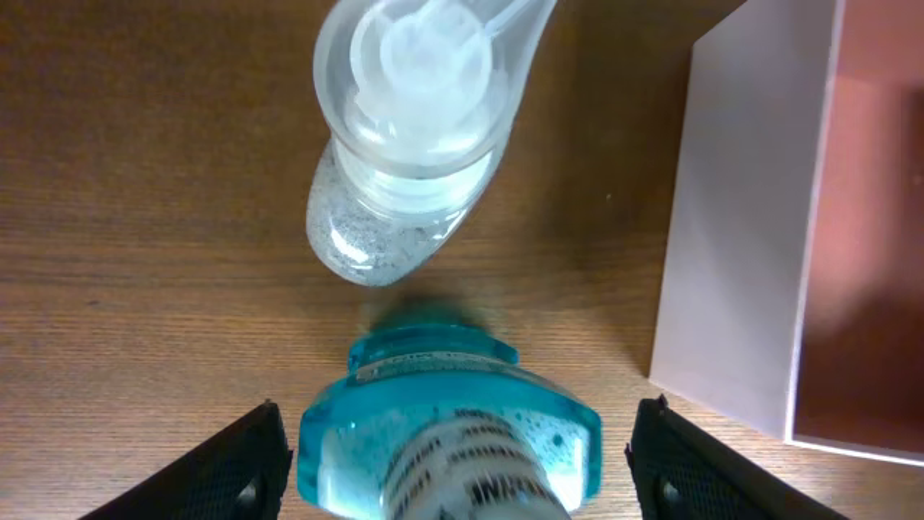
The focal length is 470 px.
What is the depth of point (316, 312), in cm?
23.3
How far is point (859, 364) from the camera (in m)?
0.262
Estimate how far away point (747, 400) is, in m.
0.175
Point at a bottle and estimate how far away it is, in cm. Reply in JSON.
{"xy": [443, 435], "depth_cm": 8.8}
